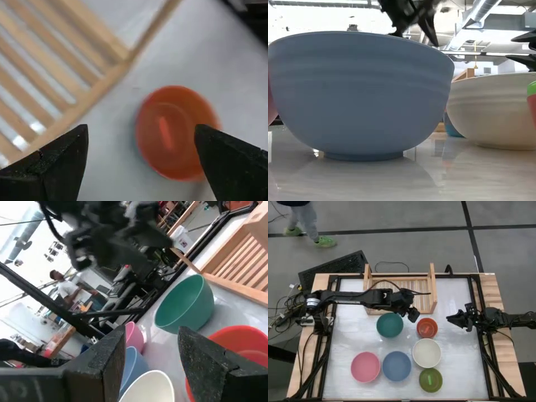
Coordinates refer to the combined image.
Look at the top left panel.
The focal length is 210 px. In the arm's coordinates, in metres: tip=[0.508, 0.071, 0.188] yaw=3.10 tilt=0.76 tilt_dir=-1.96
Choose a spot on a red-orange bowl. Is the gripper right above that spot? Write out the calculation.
Red-orange bowl: pixel (176, 131)
Going straight down, the gripper lands at: (89, 158)
Gap right in the image: about 0.125 m
Gap up in the image: about 0.040 m
Image right, in the arm's axes = (cos(yaw), sin(yaw)) = (cos(3.10), sin(3.10)) = (-0.999, 0.042)
Image up, in the arm's axes = (-sin(yaw), cos(yaw)) = (-0.042, -0.999)
Move = gap right * image right + gap up * image up = 0.125 * (-0.999, 0.042) + 0.040 * (-0.042, -0.999) = (-0.127, -0.035) m
New position = tip + move = (0.508, 0.071) + (-0.127, -0.035) = (0.381, 0.036) m
Distance to move = sqrt((-0.127)^2 + (-0.035)^2) = 0.132 m
Lined up (within 0.02 m)? 0.132 >= 0.02, so no
